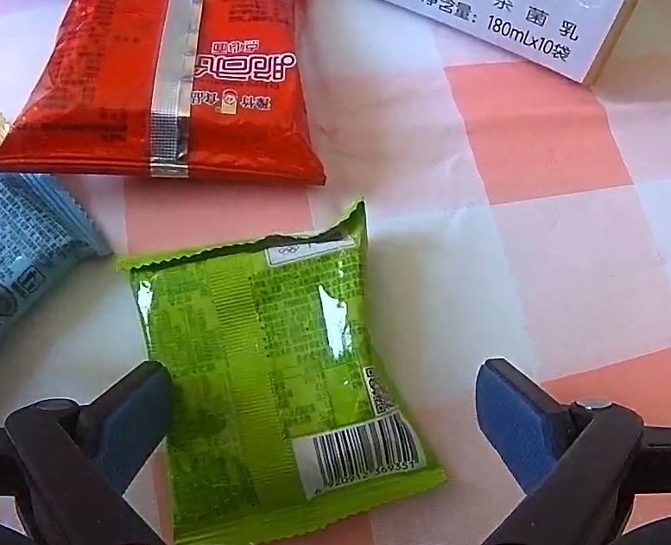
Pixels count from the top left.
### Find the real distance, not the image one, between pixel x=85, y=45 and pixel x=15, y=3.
82 mm

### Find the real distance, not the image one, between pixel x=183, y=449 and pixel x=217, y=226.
66 mm

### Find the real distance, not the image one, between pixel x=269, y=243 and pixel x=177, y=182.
43 mm

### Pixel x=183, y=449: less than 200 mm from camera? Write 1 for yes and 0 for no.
1

